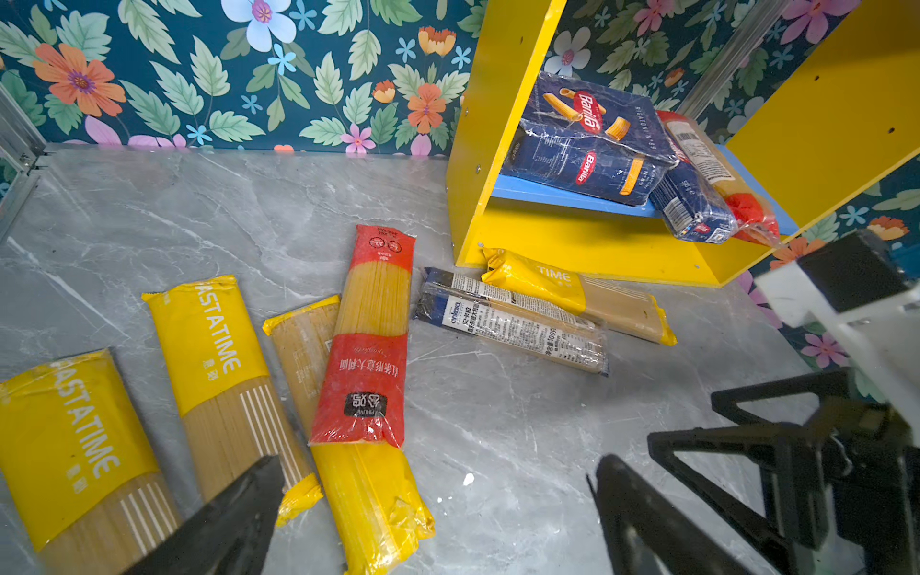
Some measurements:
[request] Does the yellow-ended bag at (x=369, y=498) lie to the right of the gripper in the frame?
[reply] No.
[request] which way does the red bag at (x=372, y=338) move in the image to get to the yellow-ended bag at (x=369, y=498), up or down?
[reply] Down.
[request] fingertips to the left of the red bag at (x=372, y=338)?
[reply] No.
